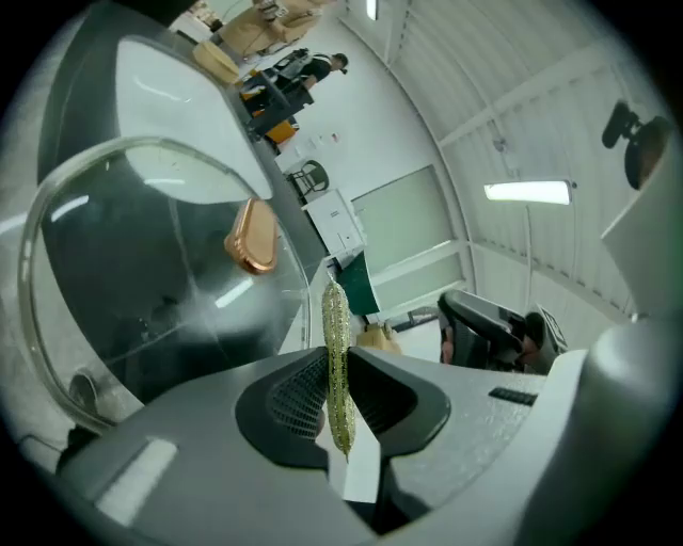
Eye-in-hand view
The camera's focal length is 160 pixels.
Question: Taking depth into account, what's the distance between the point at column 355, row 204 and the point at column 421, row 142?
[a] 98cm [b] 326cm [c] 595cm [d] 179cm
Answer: d

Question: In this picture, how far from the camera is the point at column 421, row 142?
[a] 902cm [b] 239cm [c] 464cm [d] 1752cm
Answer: b

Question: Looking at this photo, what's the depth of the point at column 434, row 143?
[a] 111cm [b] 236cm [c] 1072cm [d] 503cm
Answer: b

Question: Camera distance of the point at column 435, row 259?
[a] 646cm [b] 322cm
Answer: b

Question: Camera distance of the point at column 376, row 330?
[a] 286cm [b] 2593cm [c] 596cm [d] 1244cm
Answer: a

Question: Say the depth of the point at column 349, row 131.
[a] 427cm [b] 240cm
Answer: b

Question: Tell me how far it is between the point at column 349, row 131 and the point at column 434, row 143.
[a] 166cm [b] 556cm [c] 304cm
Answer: a

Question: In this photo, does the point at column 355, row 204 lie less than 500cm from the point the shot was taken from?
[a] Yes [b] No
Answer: a

